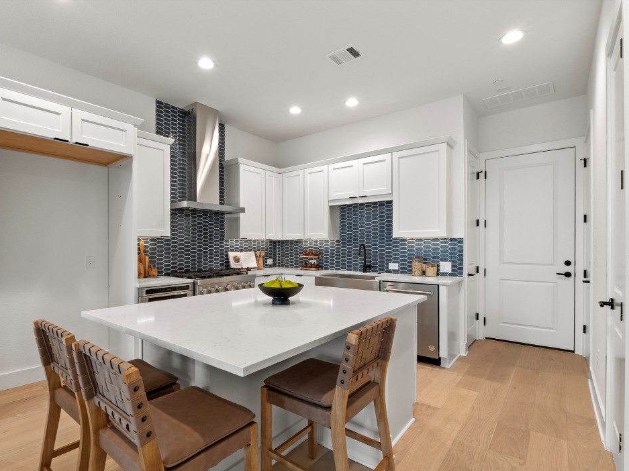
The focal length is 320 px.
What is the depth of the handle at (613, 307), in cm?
186.5
